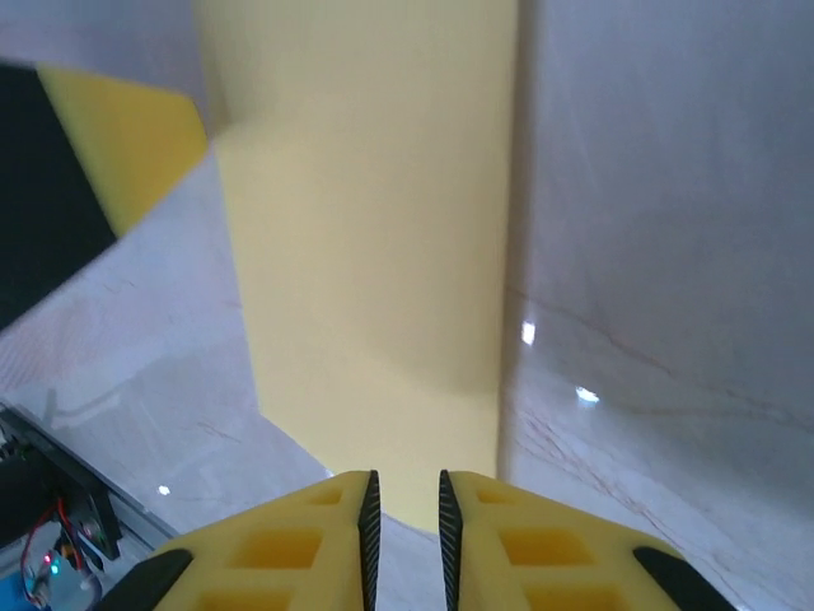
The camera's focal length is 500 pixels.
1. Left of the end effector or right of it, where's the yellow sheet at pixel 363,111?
The yellow sheet at pixel 363,111? left.
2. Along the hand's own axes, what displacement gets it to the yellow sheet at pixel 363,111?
You'd move 1.0 centimetres to the left, 6.2 centimetres up and 5.3 centimetres forward.
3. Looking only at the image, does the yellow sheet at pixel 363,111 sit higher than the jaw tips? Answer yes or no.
Yes.
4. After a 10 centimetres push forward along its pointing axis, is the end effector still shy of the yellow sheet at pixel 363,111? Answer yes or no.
No.
